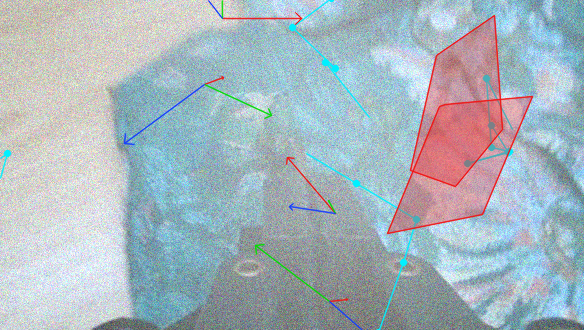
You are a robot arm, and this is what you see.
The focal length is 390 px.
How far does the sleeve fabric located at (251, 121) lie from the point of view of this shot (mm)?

145 millimetres

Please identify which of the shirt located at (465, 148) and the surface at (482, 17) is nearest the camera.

the shirt located at (465, 148)

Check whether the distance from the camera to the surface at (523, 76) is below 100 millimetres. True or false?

false

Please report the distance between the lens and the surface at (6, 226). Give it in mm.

136 millimetres

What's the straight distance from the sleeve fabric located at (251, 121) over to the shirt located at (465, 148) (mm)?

93 millimetres

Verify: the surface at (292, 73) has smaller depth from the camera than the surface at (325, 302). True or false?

false

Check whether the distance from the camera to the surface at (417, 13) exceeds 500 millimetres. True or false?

false

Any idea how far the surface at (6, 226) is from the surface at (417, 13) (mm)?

202 millimetres

